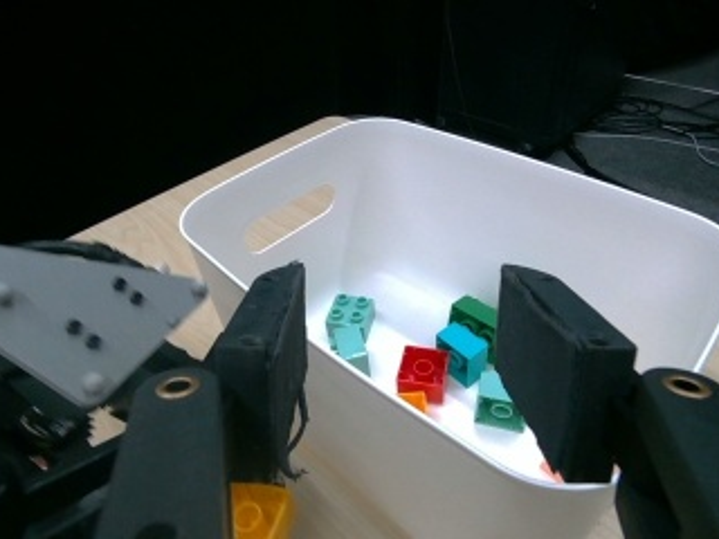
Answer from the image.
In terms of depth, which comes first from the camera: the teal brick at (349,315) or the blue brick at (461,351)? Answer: It looks like the blue brick is nearer.
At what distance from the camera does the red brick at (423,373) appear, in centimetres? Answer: 33.0 centimetres from the camera.
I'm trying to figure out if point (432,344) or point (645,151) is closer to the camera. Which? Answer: Should be point (432,344).
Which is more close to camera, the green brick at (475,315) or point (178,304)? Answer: That would be point (178,304).
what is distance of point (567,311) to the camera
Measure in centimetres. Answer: 8.0 centimetres, roughly.
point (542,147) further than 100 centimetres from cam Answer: yes
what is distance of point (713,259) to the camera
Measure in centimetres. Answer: The depth is 23.6 centimetres.
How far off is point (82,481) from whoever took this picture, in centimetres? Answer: It's about 6.2 centimetres away.
